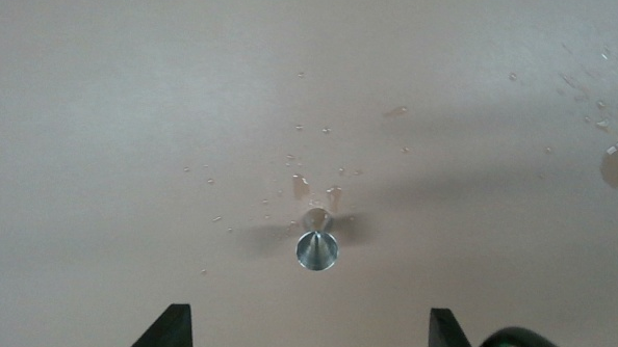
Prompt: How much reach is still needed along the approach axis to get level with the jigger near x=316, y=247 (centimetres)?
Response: 29.3

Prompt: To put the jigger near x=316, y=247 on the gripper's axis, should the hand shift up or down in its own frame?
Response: down

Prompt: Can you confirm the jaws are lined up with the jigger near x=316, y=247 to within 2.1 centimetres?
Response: No

